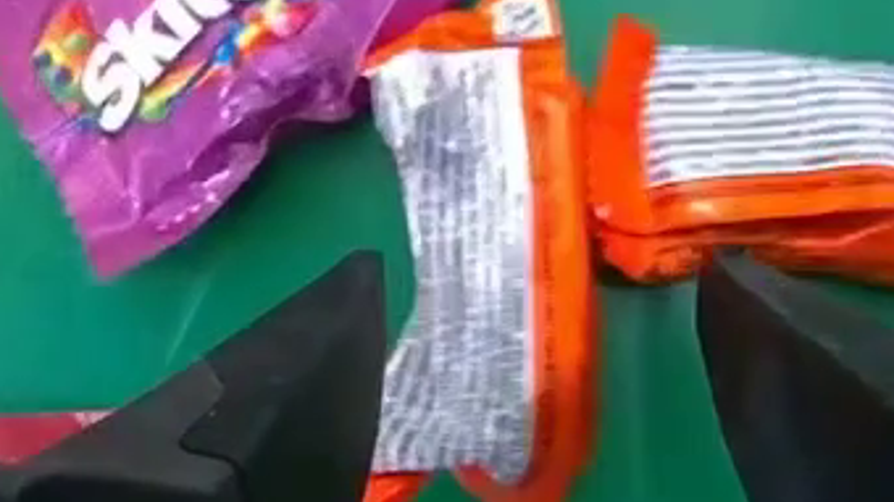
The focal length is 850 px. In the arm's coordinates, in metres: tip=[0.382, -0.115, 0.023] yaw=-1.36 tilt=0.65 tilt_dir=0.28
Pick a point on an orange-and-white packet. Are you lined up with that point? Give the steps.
Orange-and-white packet: pixel (474, 287)
Spot straight below the gripper: (543, 294)
Gap right in the picture ~ -0.010 m
Gap up in the picture ~ 0.001 m
Picture right, in the arm's axes = (cos(yaw), sin(yaw)) = (cos(-1.36), sin(-1.36)) = (0.209, -0.978)
Picture up, in the arm's axes = (-sin(yaw), cos(yaw)) = (0.978, 0.209)
Move = gap right * picture right + gap up * picture up = -0.010 * (0.209, -0.978) + 0.001 * (0.978, 0.209) = (-0.001, 0.010) m
Target = tip + move = (0.382, -0.115) + (-0.001, 0.010) = (0.381, -0.105) m
Distance to move = sqrt((-0.001)**2 + 0.010**2) = 0.010 m
Lined up (within 0.02 m)? 0.010 < 0.02, so yes
